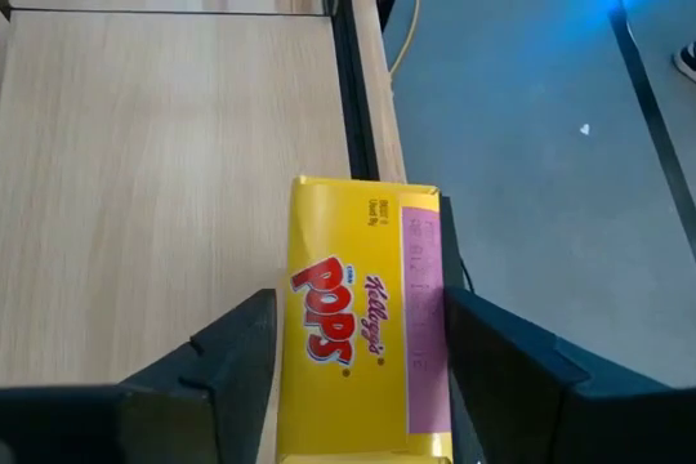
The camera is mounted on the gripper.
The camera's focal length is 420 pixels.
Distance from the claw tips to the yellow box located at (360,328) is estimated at 12 mm.
